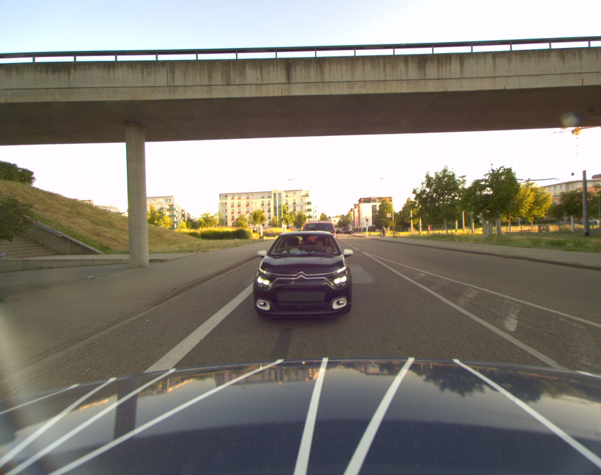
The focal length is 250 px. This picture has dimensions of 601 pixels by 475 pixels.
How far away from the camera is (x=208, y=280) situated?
813 centimetres

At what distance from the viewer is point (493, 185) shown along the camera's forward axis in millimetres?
18171

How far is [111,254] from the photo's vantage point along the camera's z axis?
16505 millimetres

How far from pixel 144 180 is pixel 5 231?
166 inches

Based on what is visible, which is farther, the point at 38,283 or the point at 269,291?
the point at 38,283

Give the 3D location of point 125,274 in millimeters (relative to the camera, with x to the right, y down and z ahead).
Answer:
(-6116, 1303, 9829)

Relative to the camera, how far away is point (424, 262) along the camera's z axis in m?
10.8

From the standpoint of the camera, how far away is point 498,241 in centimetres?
1816

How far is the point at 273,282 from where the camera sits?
4.08m

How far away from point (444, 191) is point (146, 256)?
25827 mm

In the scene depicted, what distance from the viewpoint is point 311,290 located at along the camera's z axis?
382 centimetres

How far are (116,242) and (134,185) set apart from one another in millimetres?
10983

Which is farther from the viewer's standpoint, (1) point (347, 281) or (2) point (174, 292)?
(2) point (174, 292)

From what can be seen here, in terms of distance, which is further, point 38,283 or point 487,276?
point 38,283

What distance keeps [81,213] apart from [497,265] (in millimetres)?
27894

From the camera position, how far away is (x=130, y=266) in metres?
12.0

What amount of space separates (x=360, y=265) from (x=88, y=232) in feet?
60.5

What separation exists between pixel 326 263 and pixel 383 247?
54.0 ft

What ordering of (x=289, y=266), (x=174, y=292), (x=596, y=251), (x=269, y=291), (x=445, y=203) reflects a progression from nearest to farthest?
1. (x=269, y=291)
2. (x=289, y=266)
3. (x=174, y=292)
4. (x=596, y=251)
5. (x=445, y=203)

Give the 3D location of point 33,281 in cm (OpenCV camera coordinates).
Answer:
(-884, 145, 959)

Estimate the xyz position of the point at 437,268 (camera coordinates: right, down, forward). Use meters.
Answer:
(5.47, 1.21, 9.51)

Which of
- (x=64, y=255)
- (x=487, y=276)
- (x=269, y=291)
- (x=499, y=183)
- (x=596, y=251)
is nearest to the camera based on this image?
(x=269, y=291)

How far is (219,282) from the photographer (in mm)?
8360
